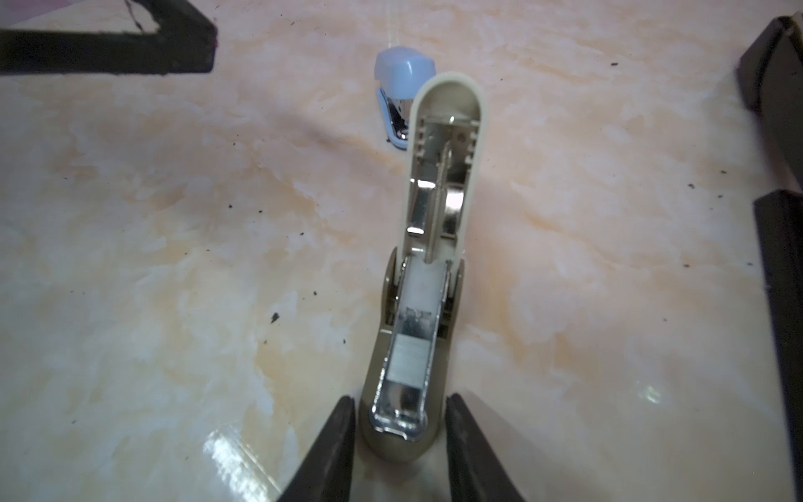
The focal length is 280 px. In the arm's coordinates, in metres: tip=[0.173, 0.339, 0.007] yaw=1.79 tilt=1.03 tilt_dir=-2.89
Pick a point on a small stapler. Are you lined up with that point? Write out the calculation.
Small stapler: at (405, 379)
Where the gripper would land if it went straight down: (395, 411)
Gap right in the picture ~ 0.004 m
Gap up in the picture ~ 0.007 m
Picture right, in the arm's axes = (cos(yaw), sin(yaw)) = (cos(1.79), sin(1.79)) = (-0.217, 0.976)
Picture up, in the arm's axes = (-sin(yaw), cos(yaw)) = (-0.976, -0.217)
Move = gap right * picture right + gap up * picture up = 0.004 * (-0.217, 0.976) + 0.007 * (-0.976, -0.217) = (-0.008, 0.002) m
Goal = tip + move = (0.173, 0.339) + (-0.008, 0.002) = (0.165, 0.341) m
Length of the move = sqrt((-0.008)**2 + 0.002**2) = 0.008 m
Lined up (within 0.02 m)? 0.008 < 0.02, so yes
